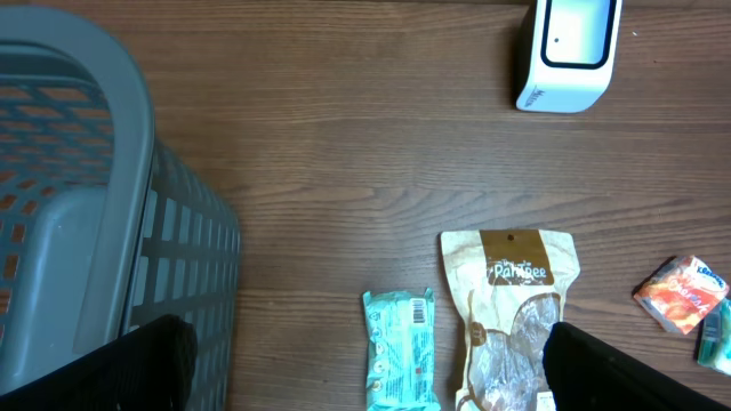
Please report the distance between the lens and the point at (208,85).
a) 239 millimeters
b) 468 millimeters
b)

the point at (158,35) further than 380 millimeters from cam
a) Yes
b) No
a)

how far away is the point at (651,18) from the camera in this shot
a) 478 millimeters
b) 803 millimeters
a)

Estimate the distance between the camera and the point at (370,289).
a) 254 millimeters
b) 421 millimeters
b)

So how far is the point at (370,289) from the point at (288,127)?
a) 219 millimeters
b) 382 millimeters
a)

Estimate how far the point at (609,236) lies from the point at (208,85) in the physical scene.
a) 520 millimeters
b) 288 millimeters
a)

How far into the scene is the point at (288,127), counting from the camera?
a) 4581 millimeters
b) 2124 millimeters
c) 984 millimeters
d) 456 millimeters
d)

